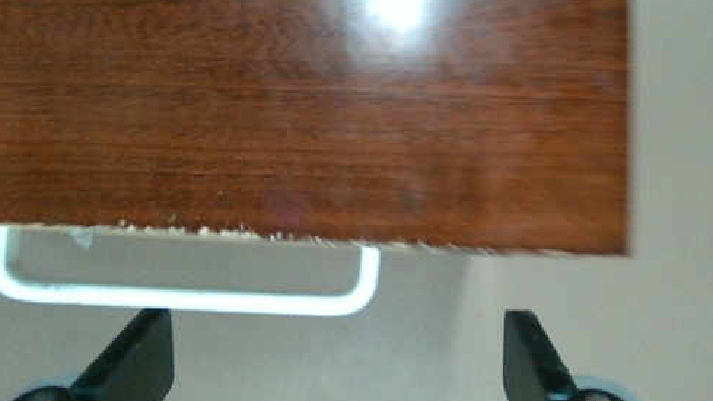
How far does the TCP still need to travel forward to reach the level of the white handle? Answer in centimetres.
7 cm.
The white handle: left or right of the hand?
Left.
